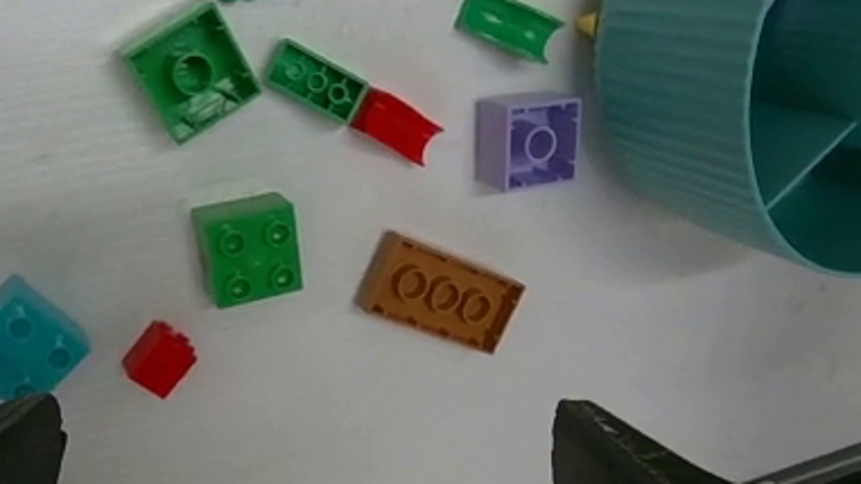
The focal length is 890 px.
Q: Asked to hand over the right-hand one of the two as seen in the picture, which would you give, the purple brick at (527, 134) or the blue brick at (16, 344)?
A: the purple brick
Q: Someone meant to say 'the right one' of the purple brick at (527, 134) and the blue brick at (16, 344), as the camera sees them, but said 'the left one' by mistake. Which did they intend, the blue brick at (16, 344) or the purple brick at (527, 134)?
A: the purple brick
